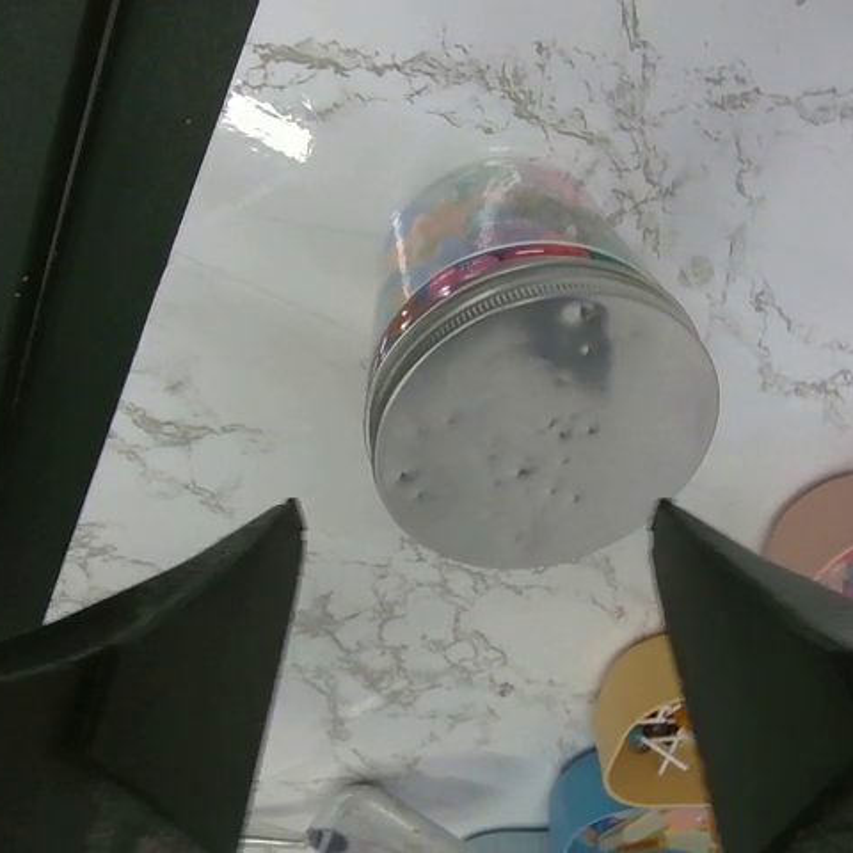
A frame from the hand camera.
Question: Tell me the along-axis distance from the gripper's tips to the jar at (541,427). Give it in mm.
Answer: 23

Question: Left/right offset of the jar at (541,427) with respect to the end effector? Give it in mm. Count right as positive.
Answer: +15

